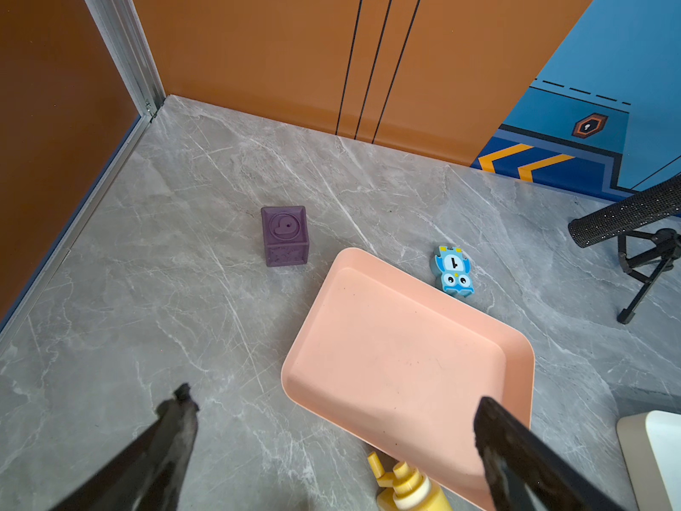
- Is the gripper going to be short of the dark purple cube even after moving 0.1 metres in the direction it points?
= Yes
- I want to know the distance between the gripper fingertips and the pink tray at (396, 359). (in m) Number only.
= 0.281
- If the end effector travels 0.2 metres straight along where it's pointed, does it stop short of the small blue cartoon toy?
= Yes
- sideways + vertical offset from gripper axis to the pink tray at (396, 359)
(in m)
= right: 0.072; down: 0.185
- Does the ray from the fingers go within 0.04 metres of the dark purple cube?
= No
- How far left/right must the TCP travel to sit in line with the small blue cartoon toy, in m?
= right: 0.160
